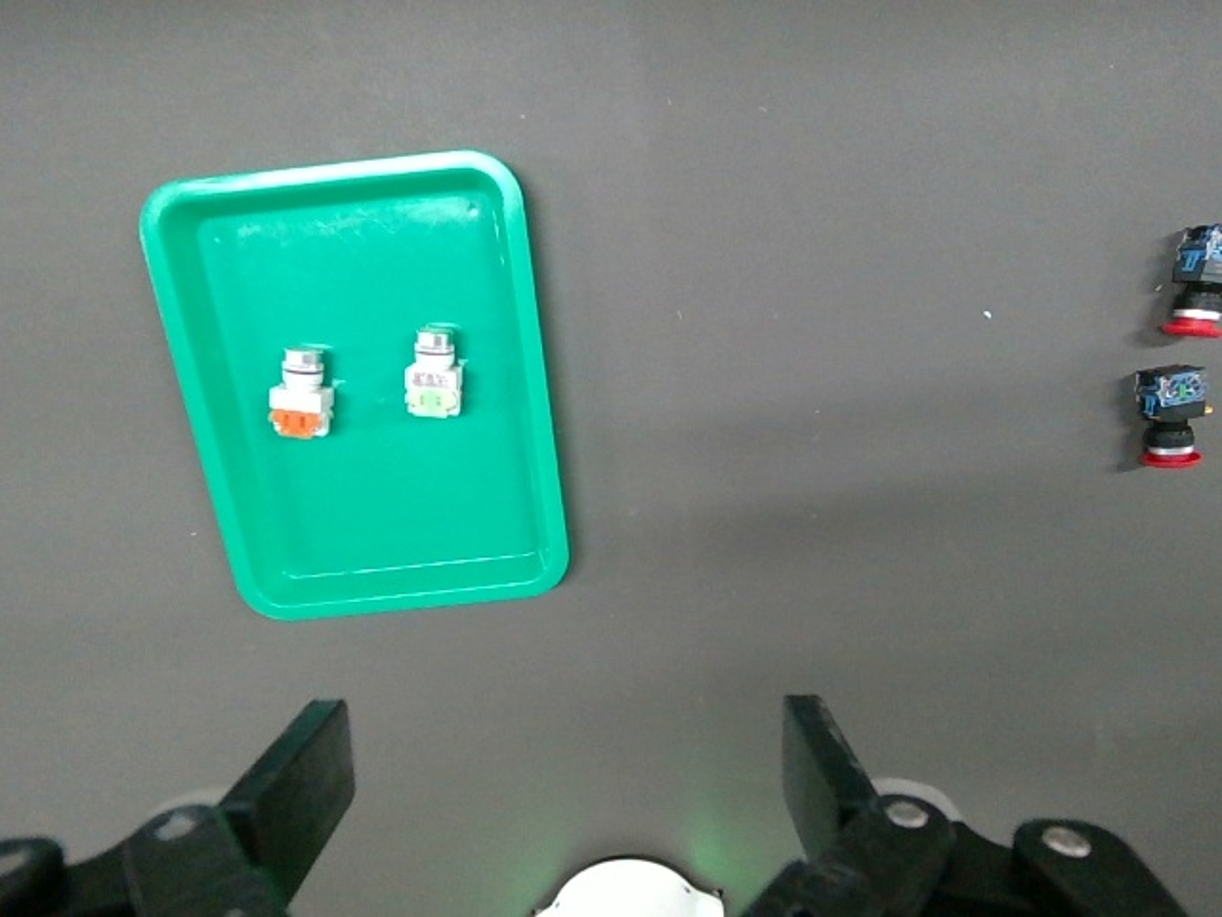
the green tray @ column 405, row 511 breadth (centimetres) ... 26.5
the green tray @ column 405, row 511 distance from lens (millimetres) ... 594
